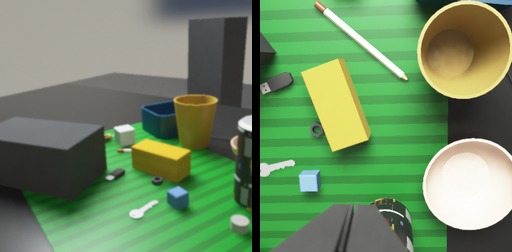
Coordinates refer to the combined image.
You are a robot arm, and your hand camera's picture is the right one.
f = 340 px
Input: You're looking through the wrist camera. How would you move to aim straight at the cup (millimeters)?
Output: Right: 98 mm, then up: 38 mm.
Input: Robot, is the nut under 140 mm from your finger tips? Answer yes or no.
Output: No.
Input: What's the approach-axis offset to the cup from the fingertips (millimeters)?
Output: Roughly 319 mm.
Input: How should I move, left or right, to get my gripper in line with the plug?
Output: Left.
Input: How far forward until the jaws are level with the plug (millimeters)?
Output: Roughly 316 mm.
